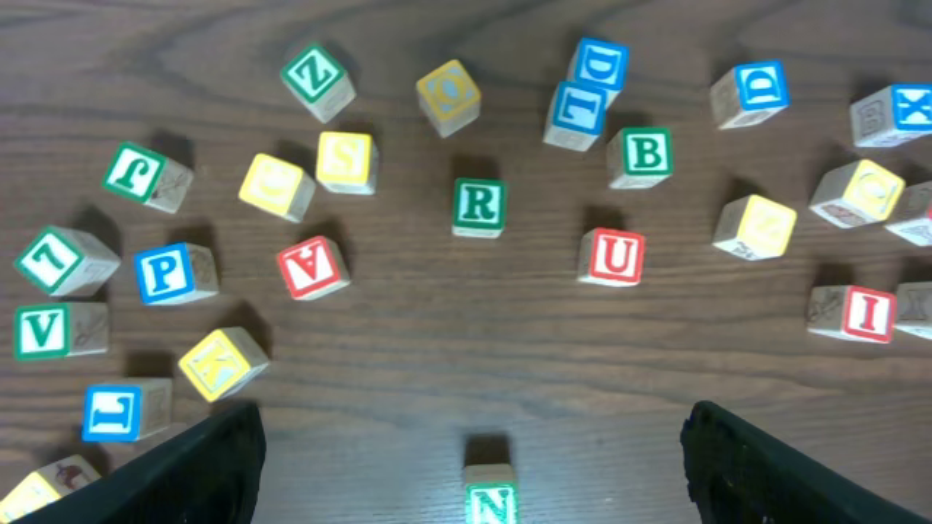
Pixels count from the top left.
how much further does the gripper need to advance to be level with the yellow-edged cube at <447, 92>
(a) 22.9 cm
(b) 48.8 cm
(a)
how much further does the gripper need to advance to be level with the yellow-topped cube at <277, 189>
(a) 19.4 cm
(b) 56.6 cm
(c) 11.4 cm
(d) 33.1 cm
(a)
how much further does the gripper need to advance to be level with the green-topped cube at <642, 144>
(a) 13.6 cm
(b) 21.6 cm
(b)
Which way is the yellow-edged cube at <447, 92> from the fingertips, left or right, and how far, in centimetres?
1.3 cm left.
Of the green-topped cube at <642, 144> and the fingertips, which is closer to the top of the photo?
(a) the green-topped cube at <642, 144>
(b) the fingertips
(a)
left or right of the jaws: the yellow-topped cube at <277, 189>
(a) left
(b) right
(a)
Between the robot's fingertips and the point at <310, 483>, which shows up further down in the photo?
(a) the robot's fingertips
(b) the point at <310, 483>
(b)
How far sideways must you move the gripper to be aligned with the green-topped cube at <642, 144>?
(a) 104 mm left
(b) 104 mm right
(b)
